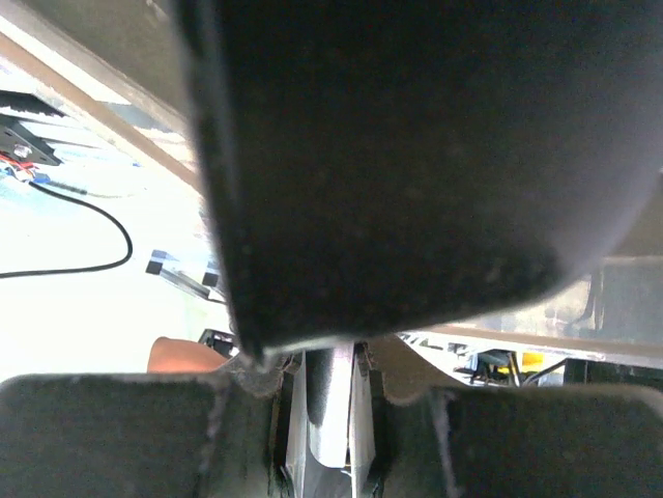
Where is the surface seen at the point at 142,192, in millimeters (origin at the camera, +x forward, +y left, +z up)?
(446, 213, 62)

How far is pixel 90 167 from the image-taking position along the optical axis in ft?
1.32

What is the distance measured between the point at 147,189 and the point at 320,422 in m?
0.39

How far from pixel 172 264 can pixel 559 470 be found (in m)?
0.87

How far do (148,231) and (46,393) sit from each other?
2.069 feet

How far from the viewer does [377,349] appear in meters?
0.09

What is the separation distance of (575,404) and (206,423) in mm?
32

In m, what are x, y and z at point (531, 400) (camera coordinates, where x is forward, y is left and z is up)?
(0.035, -0.017, -0.013)

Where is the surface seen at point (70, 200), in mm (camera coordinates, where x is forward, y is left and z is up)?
(501, 330, 60)

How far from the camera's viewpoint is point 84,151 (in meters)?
0.37

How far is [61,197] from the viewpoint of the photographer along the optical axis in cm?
49.2

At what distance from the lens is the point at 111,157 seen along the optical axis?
36.6 cm

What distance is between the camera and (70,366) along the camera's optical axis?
0.90 metres

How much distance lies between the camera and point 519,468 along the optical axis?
3.3 centimetres

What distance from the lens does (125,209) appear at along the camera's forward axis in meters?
0.52

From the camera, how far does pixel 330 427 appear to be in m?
0.11

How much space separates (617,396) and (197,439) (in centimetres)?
3.7

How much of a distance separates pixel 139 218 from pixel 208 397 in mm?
576
